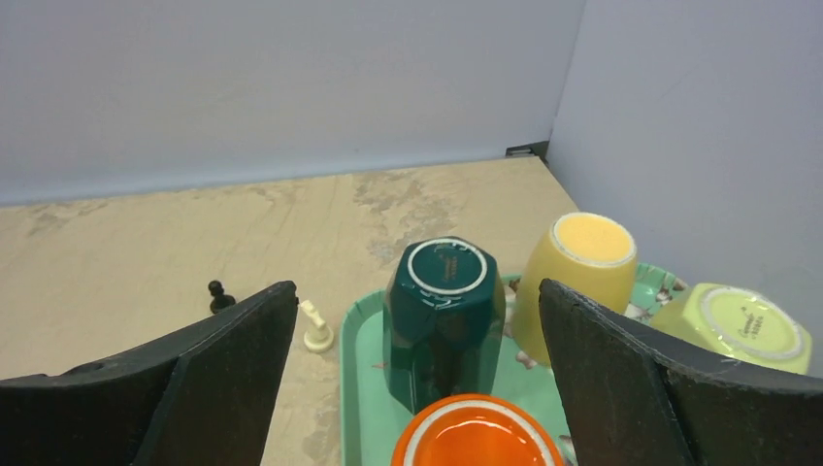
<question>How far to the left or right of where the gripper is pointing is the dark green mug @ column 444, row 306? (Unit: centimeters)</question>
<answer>It's 1.6 cm right.</answer>
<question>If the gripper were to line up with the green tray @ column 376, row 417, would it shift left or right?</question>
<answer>Looks like left.</answer>
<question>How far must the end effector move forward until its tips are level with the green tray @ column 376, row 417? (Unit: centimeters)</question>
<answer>Approx. 2.8 cm.</answer>
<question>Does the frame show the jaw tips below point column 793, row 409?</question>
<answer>No.</answer>
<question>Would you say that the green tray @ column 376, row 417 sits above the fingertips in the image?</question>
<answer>No.</answer>
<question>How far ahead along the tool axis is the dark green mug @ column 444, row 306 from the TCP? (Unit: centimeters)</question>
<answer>Still 4.9 cm.</answer>
